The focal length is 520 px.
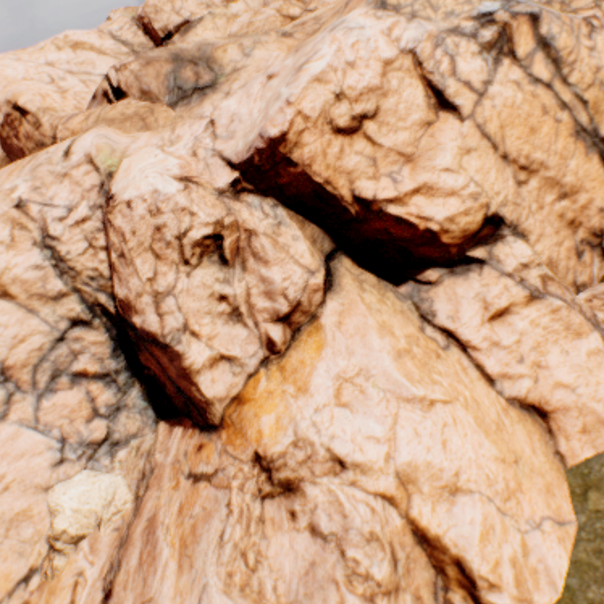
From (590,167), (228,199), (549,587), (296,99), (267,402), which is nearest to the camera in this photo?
(549,587)

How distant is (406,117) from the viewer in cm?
1912

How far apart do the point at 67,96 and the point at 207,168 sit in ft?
58.4

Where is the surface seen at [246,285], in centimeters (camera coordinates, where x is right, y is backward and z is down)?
(-219, -1957, -76)

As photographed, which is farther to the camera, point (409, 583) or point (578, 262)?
point (578, 262)

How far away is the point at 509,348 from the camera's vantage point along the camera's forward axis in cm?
1963

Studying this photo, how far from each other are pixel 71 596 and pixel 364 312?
15204 mm

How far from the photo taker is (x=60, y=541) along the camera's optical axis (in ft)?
70.7

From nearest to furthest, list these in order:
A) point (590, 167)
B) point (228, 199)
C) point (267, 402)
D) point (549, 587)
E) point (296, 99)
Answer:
1. point (549, 587)
2. point (296, 99)
3. point (267, 402)
4. point (228, 199)
5. point (590, 167)

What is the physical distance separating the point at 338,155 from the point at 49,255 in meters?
14.5

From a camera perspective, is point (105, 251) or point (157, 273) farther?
point (105, 251)

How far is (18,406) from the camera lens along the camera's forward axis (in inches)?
920

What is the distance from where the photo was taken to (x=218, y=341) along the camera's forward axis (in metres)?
20.0

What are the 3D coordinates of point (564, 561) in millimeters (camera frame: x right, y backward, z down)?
(7263, -16689, 7111)

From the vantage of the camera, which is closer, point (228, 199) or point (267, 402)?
point (267, 402)

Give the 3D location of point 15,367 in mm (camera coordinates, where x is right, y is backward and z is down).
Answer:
(-13398, -23327, 2945)

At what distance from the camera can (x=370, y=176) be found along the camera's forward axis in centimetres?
1885

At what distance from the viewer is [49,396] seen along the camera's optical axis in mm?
23750

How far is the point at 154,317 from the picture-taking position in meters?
20.2

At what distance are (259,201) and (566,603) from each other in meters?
15.2

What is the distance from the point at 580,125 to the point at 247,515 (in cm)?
1952

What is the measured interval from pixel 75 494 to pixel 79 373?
5207mm

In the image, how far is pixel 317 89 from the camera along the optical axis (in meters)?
17.7
